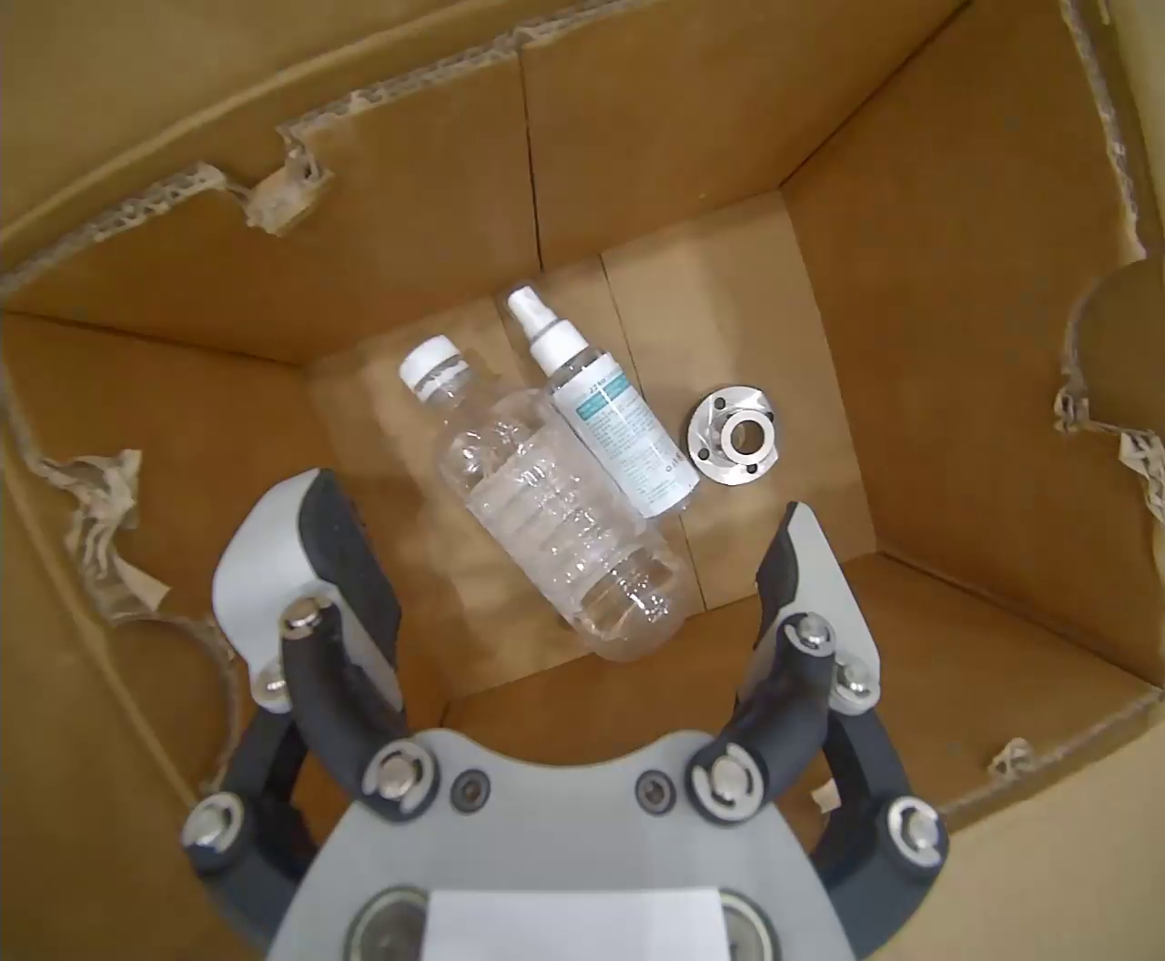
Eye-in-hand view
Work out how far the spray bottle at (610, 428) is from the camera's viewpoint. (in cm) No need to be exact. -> 22 cm.
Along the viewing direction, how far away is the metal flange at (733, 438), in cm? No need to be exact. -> Approximately 25 cm.
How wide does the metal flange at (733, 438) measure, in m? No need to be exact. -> Maybe 0.05 m.
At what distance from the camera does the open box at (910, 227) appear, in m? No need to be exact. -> About 0.17 m from the camera.
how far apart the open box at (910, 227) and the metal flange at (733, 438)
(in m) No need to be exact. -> roughly 0.12 m
